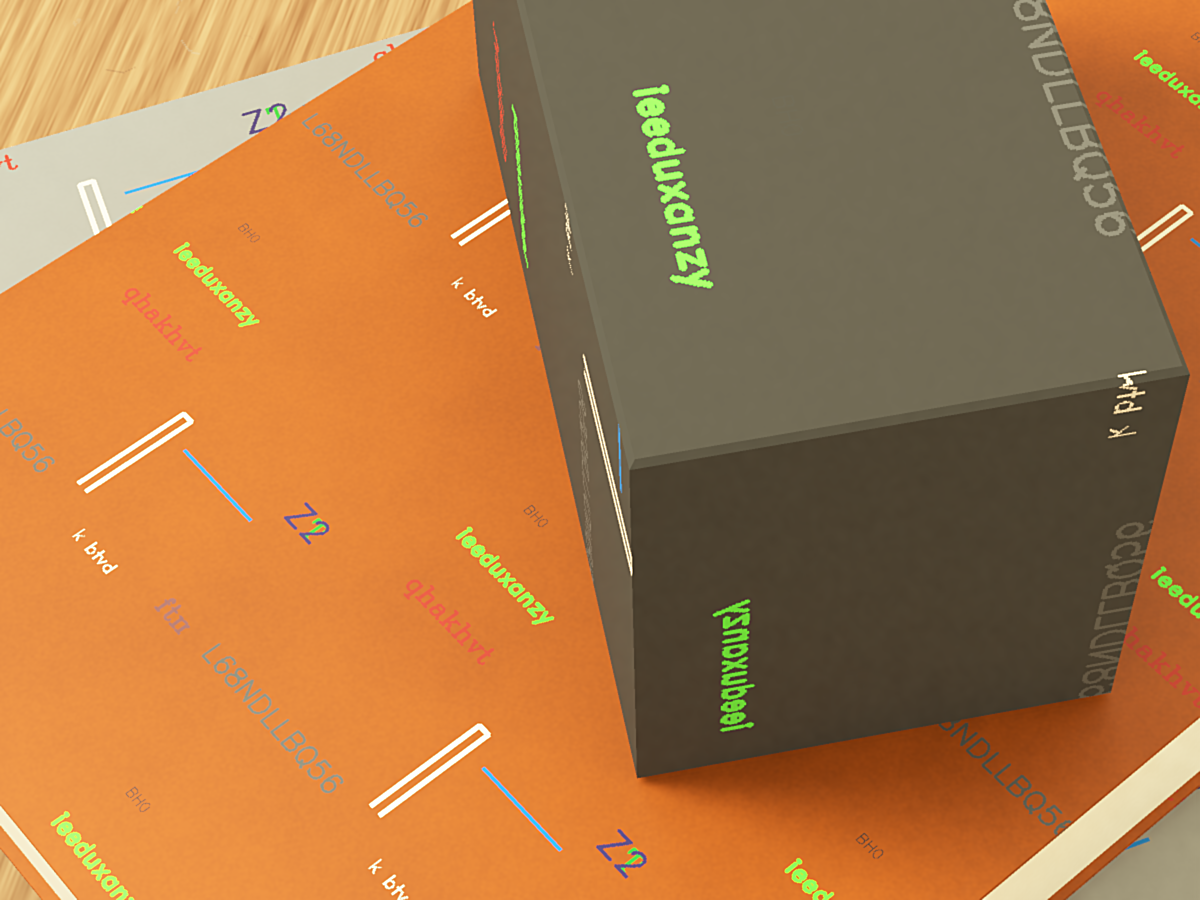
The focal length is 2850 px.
Q1. Give me the difference in range between the point at (347, 56) and the point at (813, 80), the first being farther.
[a] 5.6 inches
[b] 2.8 inches
[c] 1.4 inches
A1. [a] 5.6 inches

Q2. Taking depth into account, what's the distance between the point at (209, 713) and the box @ (833, 357)?
[a] 0.9 inches
[b] 2.6 inches
[c] 4.4 inches
[d] 1.5 inches
A2. [c] 4.4 inches

Q3. Say the depth of the box @ (833, 357).
[a] 12.9 inches
[b] 24.4 inches
[c] 45.8 inches
A3. [a] 12.9 inches

Q4. Depth of the point at (43, 531) from the viewer?
[a] 2.6 inches
[b] 8.8 inches
[c] 16.0 inches
[d] 4.8 inches
A4. [c] 16.0 inches

Q5. I'm trying to tell which is farther from the camera, the point at (520, 551) or the point at (848, 166).
[a] the point at (520, 551)
[b] the point at (848, 166)
A5. [a] the point at (520, 551)

